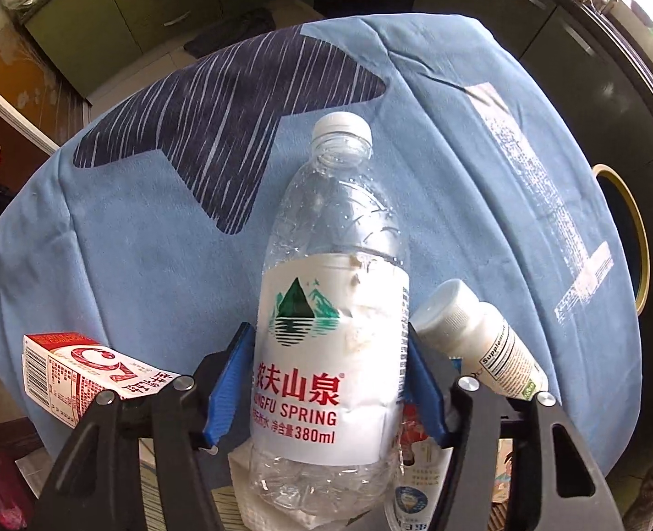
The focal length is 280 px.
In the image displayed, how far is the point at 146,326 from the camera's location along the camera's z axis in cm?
13.9

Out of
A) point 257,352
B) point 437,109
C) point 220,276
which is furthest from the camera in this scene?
point 437,109

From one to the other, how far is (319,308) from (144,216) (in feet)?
0.434

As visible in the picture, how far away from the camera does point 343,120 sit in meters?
0.132

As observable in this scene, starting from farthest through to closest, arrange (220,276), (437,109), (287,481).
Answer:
(437,109), (220,276), (287,481)

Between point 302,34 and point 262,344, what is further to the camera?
point 302,34

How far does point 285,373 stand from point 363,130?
0.392 feet

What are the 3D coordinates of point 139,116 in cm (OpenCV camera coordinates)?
(-12.6, -9.9, 13.9)

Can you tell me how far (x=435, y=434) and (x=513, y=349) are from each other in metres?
0.067

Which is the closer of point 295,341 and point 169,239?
point 295,341

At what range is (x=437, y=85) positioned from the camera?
0.554 feet

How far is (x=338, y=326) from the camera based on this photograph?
0.282 ft

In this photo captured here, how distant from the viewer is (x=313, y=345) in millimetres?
85

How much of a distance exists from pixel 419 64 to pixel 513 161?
0.103m

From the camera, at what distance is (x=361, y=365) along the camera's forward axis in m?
0.084

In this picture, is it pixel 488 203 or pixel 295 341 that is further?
pixel 488 203

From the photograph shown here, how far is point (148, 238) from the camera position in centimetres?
14.6

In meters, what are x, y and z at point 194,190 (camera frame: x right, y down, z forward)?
(-0.079, -0.045, 0.151)

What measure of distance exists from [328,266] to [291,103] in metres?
0.125

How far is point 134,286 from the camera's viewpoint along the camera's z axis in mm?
142

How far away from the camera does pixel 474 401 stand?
2.63 inches

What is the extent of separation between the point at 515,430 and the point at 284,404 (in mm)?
75

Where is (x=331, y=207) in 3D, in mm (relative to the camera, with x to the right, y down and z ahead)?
(2, -22, 106)
